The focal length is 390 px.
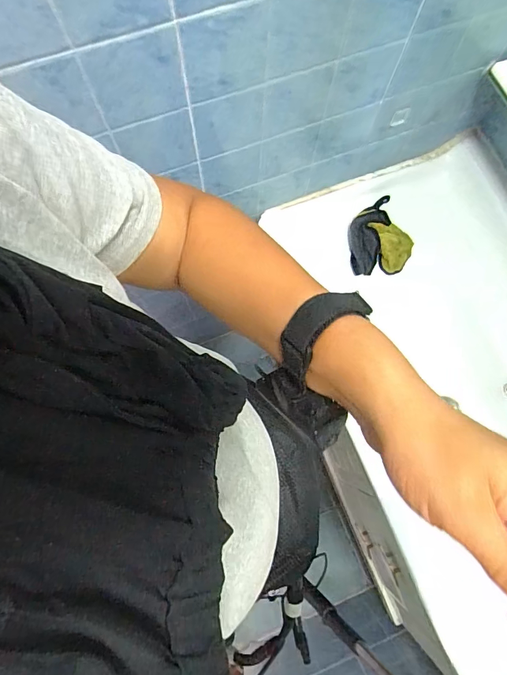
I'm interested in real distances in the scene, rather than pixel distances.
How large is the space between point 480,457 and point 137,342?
164mm

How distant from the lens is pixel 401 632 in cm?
100.8

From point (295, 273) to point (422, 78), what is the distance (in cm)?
49.5

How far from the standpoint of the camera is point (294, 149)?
625 millimetres

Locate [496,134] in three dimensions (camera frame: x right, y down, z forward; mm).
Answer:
(461, -384, 747)

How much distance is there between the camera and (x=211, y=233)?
0.30 m

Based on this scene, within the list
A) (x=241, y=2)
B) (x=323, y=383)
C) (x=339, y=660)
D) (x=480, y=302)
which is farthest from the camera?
(x=339, y=660)

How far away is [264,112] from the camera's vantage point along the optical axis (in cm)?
52.5

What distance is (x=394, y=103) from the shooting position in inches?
23.86

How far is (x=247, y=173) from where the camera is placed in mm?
633

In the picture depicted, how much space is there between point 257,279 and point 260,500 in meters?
0.19

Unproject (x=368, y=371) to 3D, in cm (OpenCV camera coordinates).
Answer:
(6.3, 1.9, 21.6)

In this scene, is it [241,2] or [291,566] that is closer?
[241,2]

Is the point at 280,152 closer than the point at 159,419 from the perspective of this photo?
No

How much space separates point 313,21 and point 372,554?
1067 mm

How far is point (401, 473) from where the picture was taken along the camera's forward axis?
7.51 inches

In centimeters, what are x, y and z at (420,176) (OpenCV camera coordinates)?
(33.4, -32.1, 78.8)

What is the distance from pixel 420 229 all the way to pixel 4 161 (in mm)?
772

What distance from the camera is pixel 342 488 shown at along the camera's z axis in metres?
1.06

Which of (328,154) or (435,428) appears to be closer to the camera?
(435,428)

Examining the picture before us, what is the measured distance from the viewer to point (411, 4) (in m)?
0.45

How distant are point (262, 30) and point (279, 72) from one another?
0.206ft

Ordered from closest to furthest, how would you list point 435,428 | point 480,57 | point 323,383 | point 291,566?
1. point 435,428
2. point 323,383
3. point 291,566
4. point 480,57
